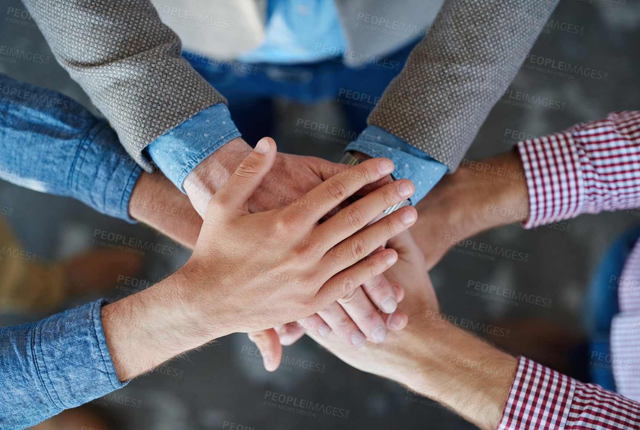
Of the red and white plaid cuff near 552,179 and the surface at 302,361, the shallower in depth is the red and white plaid cuff near 552,179.
From the lens, the surface at 283,15 is about 58.8 centimeters away.
From the lens, the blue denim cuff near 104,173 is about 54.8 centimeters away.
The real-world distance between the surface at 135,114 and the blue denim cuff near 104,173 is approximately 9.7 centimeters.
